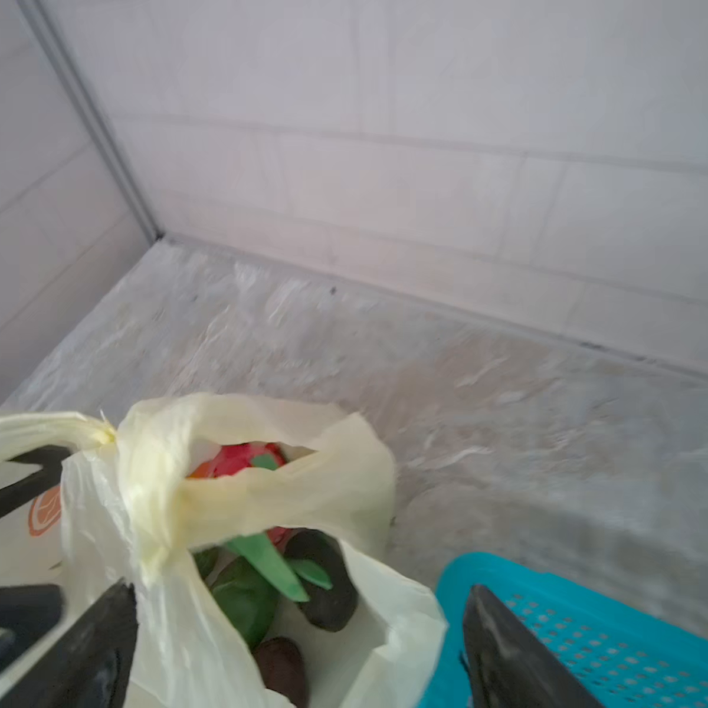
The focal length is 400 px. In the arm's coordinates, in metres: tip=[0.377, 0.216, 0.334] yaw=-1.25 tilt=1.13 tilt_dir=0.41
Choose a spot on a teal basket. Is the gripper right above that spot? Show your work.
Teal basket: pixel (642, 665)
Spot straight below the gripper: (377, 665)
Offset right in the picture: about 0.174 m
Offset up in the picture: about -0.002 m
Picture right, in the arm's axes = (cos(yaw), sin(yaw)) = (cos(-1.25), sin(-1.25)) = (0.315, -0.949)
Picture up, in the arm's axes = (-sin(yaw), cos(yaw)) = (0.949, 0.315)
Move = offset right * picture right + offset up * picture up = 0.174 * (0.315, -0.949) + (-0.002) * (0.949, 0.315) = (0.053, -0.166) m
New position = tip + move = (0.377, 0.216) + (0.053, -0.166) = (0.430, 0.050) m
Length of the move = sqrt(0.053^2 + (-0.166)^2) = 0.174 m
Lined up (within 0.02 m)? 0.174 >= 0.02, so no
